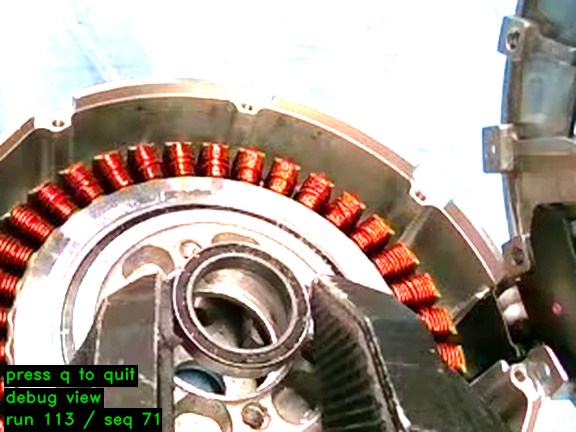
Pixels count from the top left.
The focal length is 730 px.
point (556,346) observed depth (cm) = 11
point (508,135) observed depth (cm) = 11
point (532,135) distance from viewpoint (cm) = 11
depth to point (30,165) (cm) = 11
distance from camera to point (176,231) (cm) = 11
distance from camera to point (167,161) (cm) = 12
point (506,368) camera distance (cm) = 11
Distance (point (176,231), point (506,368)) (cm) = 5
